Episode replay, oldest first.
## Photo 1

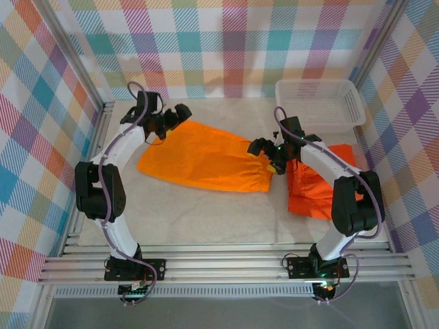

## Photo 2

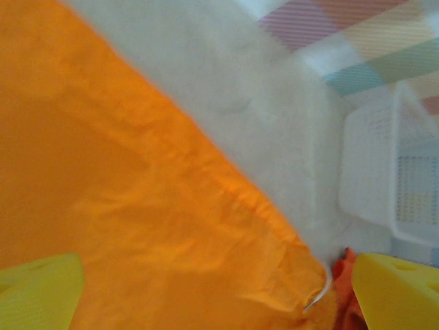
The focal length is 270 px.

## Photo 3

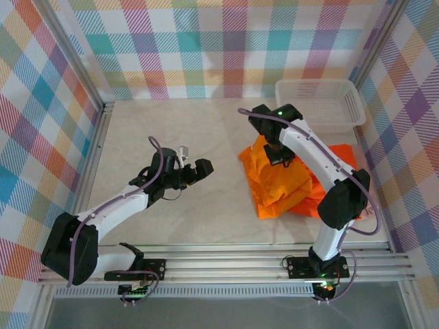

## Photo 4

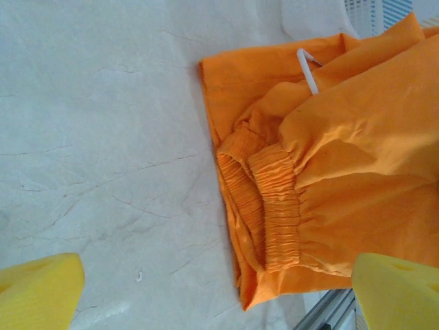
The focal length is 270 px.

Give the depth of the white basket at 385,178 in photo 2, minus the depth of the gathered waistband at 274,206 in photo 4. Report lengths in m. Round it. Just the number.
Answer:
0.14
